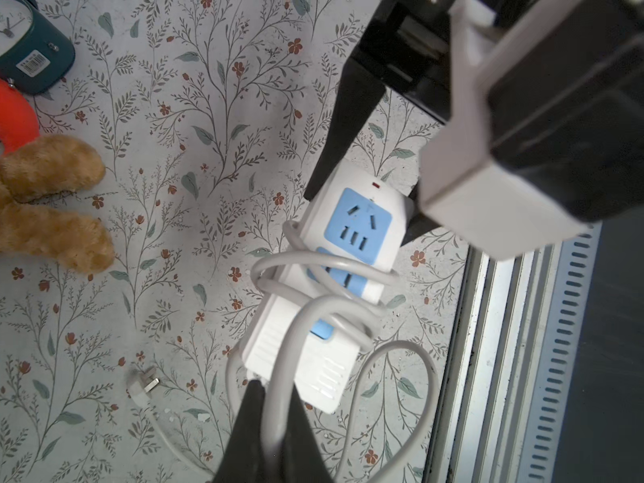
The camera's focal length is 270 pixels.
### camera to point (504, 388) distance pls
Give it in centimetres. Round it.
approximately 37 cm

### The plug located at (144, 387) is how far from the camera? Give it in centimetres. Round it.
approximately 32 cm

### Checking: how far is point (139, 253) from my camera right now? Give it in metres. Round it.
approximately 0.32 m

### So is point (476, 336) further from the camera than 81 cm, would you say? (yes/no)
no

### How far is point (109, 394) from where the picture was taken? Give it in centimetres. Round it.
approximately 32 cm

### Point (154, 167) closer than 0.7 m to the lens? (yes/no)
yes

